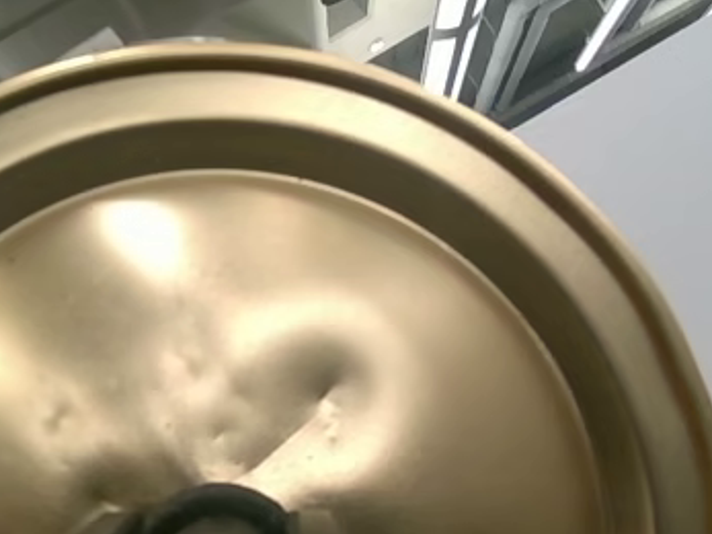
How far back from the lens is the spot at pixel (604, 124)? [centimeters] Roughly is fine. 61
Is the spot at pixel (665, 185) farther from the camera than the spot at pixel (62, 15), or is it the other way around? spot at pixel (62, 15)
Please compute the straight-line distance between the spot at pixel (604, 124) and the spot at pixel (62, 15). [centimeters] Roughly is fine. 201
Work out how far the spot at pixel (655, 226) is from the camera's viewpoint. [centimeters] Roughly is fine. 58
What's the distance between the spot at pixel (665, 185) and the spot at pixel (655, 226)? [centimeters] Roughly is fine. 3
